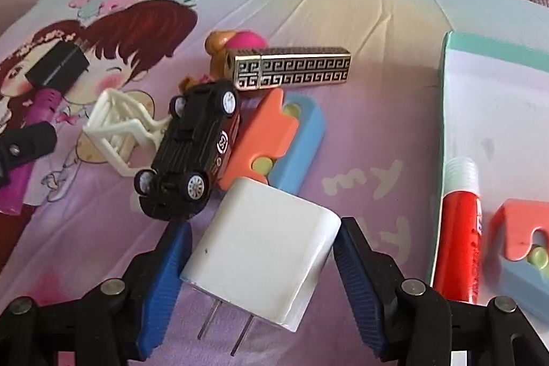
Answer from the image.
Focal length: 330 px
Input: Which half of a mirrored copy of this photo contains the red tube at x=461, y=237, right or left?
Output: left
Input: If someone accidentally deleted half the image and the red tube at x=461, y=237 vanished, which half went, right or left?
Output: right
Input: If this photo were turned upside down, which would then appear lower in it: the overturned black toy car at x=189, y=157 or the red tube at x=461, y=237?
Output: the overturned black toy car
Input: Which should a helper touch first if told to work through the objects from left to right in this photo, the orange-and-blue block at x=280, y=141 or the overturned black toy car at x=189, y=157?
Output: the overturned black toy car
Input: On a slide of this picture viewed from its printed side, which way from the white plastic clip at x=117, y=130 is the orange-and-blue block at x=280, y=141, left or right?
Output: right
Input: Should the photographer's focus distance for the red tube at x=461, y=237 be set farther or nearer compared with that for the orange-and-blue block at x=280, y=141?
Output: nearer
